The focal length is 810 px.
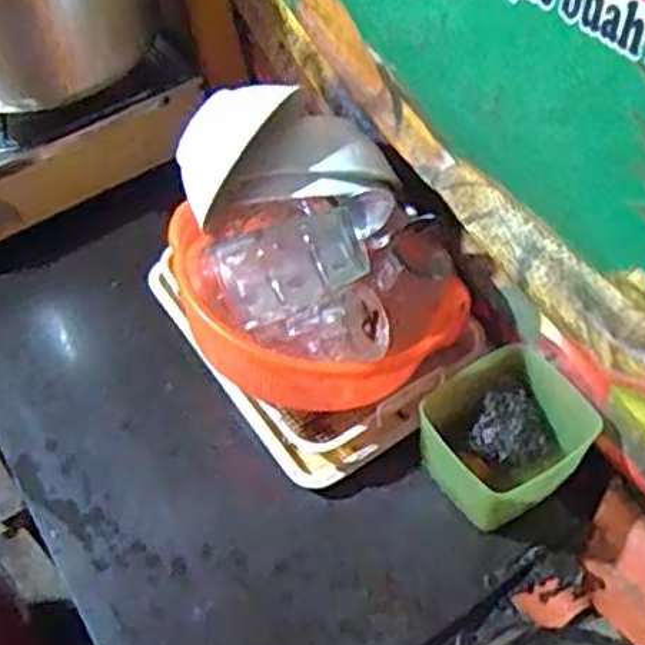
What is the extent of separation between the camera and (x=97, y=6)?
778 millimetres

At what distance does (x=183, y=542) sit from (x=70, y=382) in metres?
0.24

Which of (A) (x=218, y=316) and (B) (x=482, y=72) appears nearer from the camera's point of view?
(B) (x=482, y=72)

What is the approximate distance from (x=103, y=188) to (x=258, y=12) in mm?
271

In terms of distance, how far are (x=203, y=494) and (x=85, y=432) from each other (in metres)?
0.14

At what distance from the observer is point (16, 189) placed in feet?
2.88

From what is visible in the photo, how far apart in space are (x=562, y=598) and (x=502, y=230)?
0.31 m

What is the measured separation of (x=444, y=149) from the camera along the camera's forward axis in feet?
2.25

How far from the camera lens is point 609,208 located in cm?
51.4

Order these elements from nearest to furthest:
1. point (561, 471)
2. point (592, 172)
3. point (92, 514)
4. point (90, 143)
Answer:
1. point (592, 172)
2. point (561, 471)
3. point (92, 514)
4. point (90, 143)

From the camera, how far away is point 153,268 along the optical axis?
0.87 metres

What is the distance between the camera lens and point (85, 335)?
0.91 metres

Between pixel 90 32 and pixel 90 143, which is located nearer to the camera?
pixel 90 32

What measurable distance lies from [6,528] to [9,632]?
25.5cm

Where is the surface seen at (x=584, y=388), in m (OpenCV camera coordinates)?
(0.227, 0.056, 0.718)

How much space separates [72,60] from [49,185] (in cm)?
15.4

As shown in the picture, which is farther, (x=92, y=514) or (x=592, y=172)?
(x=92, y=514)

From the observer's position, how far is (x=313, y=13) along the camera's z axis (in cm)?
73.4

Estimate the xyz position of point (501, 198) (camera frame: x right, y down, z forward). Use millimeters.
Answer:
(145, -102, 664)

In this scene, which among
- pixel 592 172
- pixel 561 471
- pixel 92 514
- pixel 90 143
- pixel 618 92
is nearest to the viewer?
pixel 618 92

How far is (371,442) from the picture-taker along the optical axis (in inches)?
29.63

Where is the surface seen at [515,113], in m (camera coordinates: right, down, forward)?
(0.128, -0.139, 0.537)

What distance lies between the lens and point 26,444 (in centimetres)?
79.8
